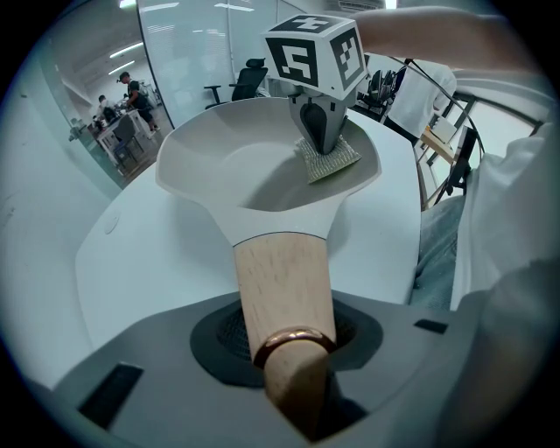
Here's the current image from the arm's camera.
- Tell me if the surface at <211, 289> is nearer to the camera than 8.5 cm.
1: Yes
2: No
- 2
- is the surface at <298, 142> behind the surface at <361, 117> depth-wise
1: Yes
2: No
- 2
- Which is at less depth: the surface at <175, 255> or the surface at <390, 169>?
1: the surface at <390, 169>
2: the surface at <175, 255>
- 2
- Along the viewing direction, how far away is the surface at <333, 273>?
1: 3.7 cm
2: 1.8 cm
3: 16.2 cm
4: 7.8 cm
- 3
